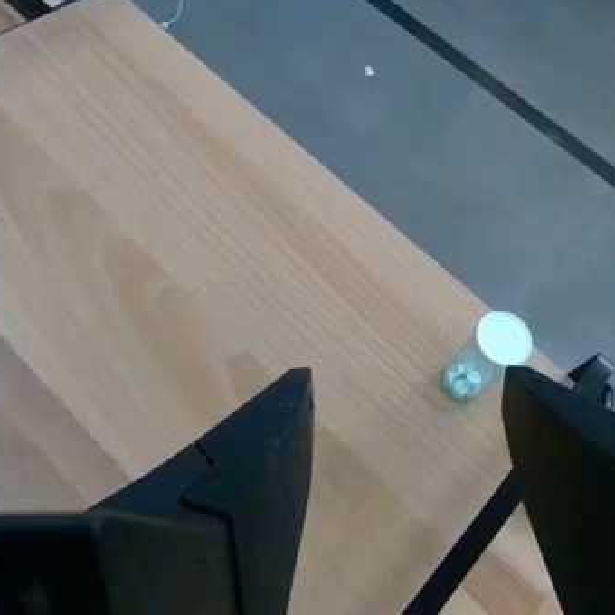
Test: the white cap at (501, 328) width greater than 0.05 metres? No.
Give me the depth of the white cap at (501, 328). 26.0 centimetres.
